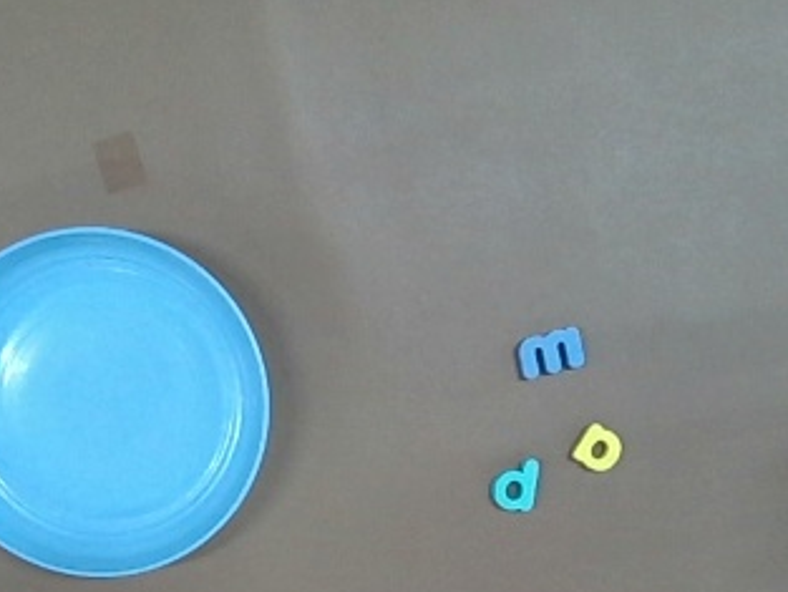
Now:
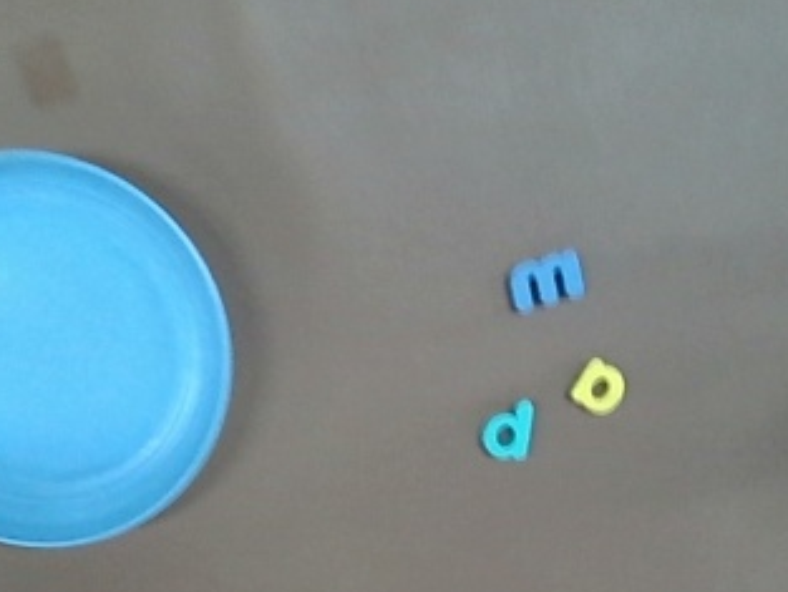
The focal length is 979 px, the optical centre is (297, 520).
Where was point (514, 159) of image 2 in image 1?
[523, 248]
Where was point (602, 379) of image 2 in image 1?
[601, 441]
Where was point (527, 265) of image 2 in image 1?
[534, 339]
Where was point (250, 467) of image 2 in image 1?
[283, 512]
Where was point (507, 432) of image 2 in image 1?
[515, 486]
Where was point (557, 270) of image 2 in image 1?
[561, 344]
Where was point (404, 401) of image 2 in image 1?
[423, 457]
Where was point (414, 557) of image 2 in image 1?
out of view
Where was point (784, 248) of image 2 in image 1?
[762, 330]
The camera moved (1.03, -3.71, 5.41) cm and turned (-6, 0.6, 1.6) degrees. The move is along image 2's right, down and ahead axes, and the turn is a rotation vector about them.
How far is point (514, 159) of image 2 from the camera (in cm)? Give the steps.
Same point in image 1: (523, 248)
Lens distortion: small
Without the rotation = (523, 248) rotated by (6, -0.6, -1.6) degrees = (511, 128)
Parallax in y = 128 - 159 = -31 px
Pixels from centre = 128 - 520 = -392 px
Depth = (focal length * move down - pixels from centre * move ahead) / parallax = (979 * (-3.71) - (-392) * 5.41) / (-31) = (-3632.09 - (-2120.72)) / (-31) = -1511.37 / (-31) = 48.8 cm
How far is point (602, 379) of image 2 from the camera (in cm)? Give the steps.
Same point in image 1: (601, 441)
Lens distortion: small
Without the rotation = (601, 441) rotated by (6, -0.6, -1.6) degrees = (590, 329)
Parallax in y = 329 - 379 = -50 px
Pixels from centre = 329 - 520 = -191 px
Depth = (focal length * move down - pixels from centre * move ahead) / parallax = (979 * (-3.71) - (-191) * 5.41) / (-50) = (-3632.09 - (-1033.31)) / (-50) = -2598.78 / (-50) = 52.0 cm
